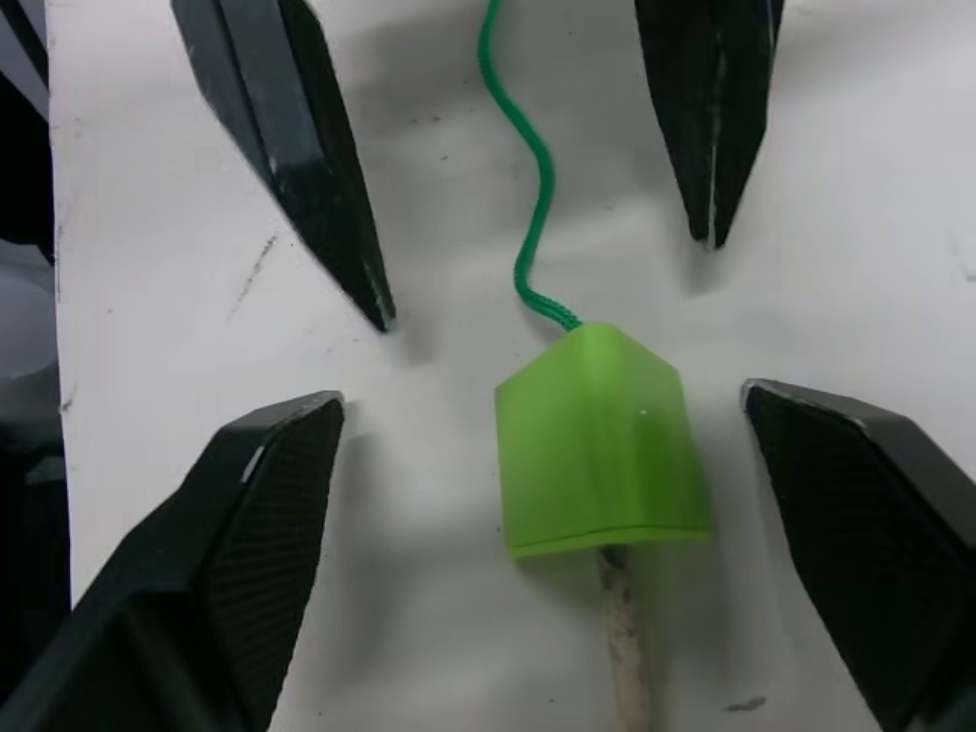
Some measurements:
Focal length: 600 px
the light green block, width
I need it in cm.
3.1 cm

